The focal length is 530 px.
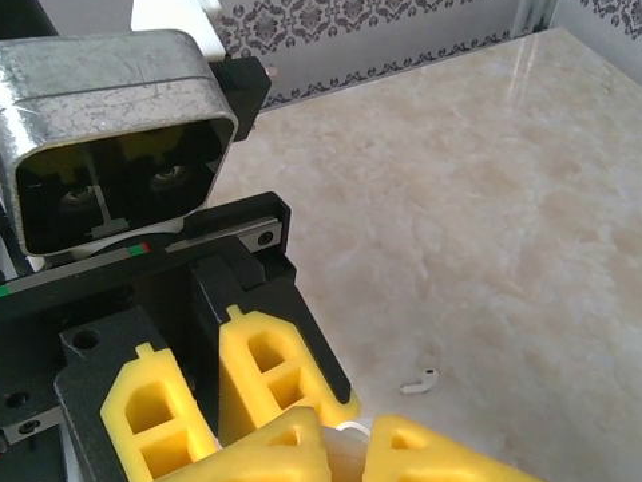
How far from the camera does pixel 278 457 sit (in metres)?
0.074

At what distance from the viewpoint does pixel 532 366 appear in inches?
17.12

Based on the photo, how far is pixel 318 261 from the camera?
1.683 feet

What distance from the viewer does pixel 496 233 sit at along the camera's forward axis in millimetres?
524

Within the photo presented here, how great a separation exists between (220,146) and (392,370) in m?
0.362

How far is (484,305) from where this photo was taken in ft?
1.552

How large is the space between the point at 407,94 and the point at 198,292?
0.579 metres

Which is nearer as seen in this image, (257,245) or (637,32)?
(257,245)

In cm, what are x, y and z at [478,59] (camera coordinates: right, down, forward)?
(21.6, -24.9, 71.3)

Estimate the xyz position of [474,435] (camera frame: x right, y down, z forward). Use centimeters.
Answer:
(11.9, 15.2, 40.2)

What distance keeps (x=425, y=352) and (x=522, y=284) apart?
119 mm

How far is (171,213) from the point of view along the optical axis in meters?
0.130

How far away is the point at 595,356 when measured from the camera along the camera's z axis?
43.7cm

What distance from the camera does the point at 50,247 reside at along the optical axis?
0.382ft

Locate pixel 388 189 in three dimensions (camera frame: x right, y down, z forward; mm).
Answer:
(73, -56, 569)

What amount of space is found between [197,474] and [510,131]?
621mm

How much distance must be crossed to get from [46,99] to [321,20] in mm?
646

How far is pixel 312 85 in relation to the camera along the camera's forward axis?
0.745 m

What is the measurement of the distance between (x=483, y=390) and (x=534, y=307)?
0.323 feet

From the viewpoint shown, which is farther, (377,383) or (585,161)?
(585,161)

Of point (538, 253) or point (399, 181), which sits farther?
point (399, 181)

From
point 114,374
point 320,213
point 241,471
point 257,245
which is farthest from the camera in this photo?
point 320,213

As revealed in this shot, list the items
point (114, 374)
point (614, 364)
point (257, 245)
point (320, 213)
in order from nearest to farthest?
point (114, 374)
point (257, 245)
point (614, 364)
point (320, 213)
